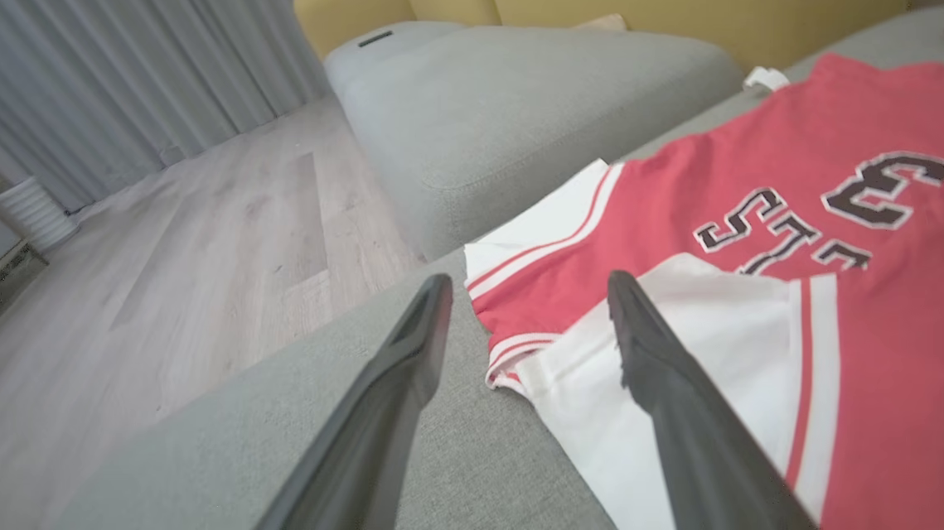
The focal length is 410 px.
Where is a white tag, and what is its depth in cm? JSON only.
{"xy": [768, 77], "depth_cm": 37.9}
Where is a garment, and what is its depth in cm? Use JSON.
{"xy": [871, 361], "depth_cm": 14.5}
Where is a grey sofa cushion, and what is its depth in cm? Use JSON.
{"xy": [197, 474], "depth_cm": 23.0}
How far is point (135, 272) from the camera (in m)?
1.509
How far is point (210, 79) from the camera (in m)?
2.825
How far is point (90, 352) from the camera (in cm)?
114.1
